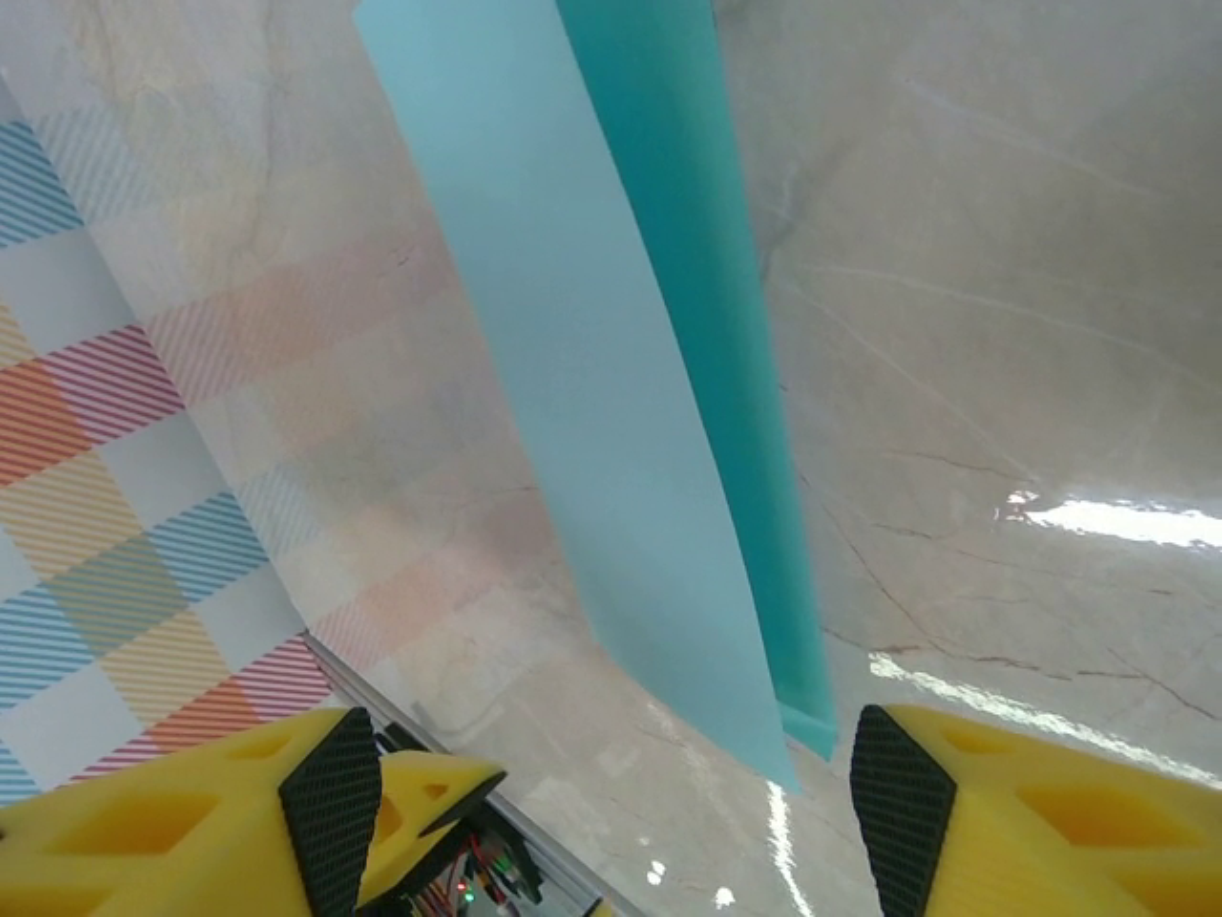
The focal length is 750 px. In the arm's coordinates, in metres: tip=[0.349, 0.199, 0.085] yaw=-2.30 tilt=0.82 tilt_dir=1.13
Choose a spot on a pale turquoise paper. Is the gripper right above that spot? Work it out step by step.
Pale turquoise paper: pixel (482, 81)
Spot straight below the gripper: (908, 477)
Error right in the picture ≈ -0.112 m
Error up in the picture ≈ 0.050 m
Picture right, in the arm's axes = (cos(yaw), sin(yaw)) = (cos(-2.30), sin(-2.30)) = (-0.666, -0.746)
Picture up, in the arm's axes = (-sin(yaw), cos(yaw)) = (0.746, -0.666)
Move = error right × picture right + error up × picture up = -0.112 × (-0.666, -0.746) + 0.050 × (0.746, -0.666) = (0.112, 0.050) m
New position = tip + move = (0.349, 0.199) + (0.112, 0.050) = (0.461, 0.249) m
Distance to move = √(0.112² + 0.050²) = 0.123 m
Lined up (within 0.02 m)? 0.123 ≥ 0.02, so no
